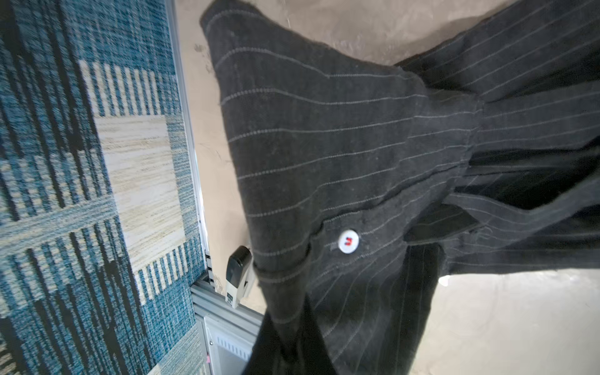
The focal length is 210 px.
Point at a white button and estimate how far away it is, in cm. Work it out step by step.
Pixel: (348, 237)
Endpoints: (348, 229), (348, 253)
Size in the image = 253 - 229 = 24 px
True size ≈ 1.4 cm
Depth = focal length × true size / size in the image = 210 × 1.4 / 24 = 12.2 cm
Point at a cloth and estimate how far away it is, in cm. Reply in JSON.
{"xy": [440, 152], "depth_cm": 16.0}
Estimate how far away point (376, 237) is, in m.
0.13
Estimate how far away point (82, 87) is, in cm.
29.0
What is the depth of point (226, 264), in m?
0.41
